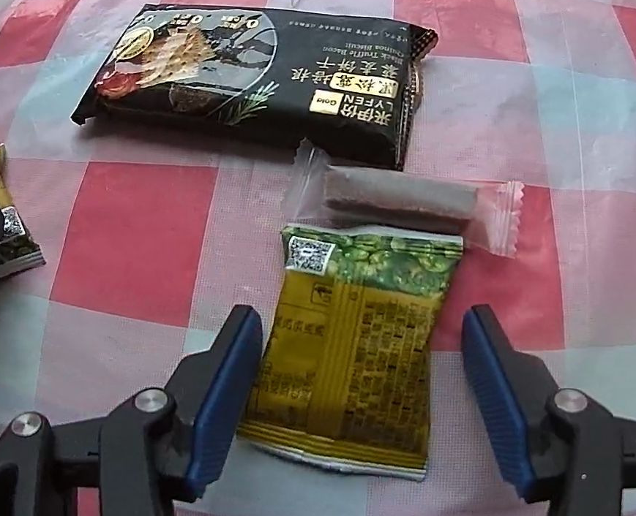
**What's the z-distance of the point at [99, 81] from the camera? In cm, please. Just the number.**
14.8

**What's the distance to the point at [448, 214] from the camera position? In cm, please. Just the number.**
12.2

**What's the distance from my viewpoint to the point at [234, 262]? In cm, please. Just the number.**
13.6

**What's the range from the camera to the point at [546, 241]? In cm, please. Just the number.**
12.8

**How far does the point at [347, 125] lie from the point of view of this shot? In cm, please. Just the number.**
13.0

**What's the camera depth reading for the point at [31, 247]? In cm, please. Just the number.**
13.9

**Depth estimate for the point at [25, 302], please. In cm, please. Just the number.**
13.8

